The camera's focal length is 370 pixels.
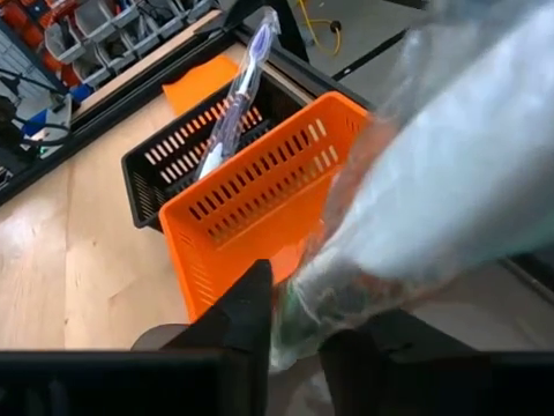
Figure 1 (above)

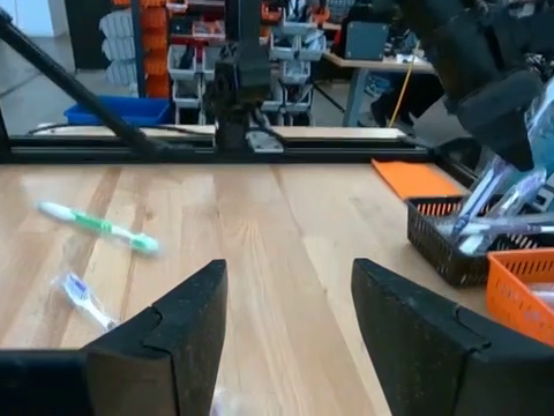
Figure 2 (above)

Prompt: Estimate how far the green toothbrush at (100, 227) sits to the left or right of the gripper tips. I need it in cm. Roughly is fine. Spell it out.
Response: Left nineteen centimetres

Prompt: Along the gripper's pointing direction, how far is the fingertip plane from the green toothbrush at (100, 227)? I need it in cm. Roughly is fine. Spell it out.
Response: Thirty centimetres

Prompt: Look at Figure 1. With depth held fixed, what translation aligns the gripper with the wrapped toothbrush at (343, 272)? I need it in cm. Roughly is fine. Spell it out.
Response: Right one centimetre and up two centimetres

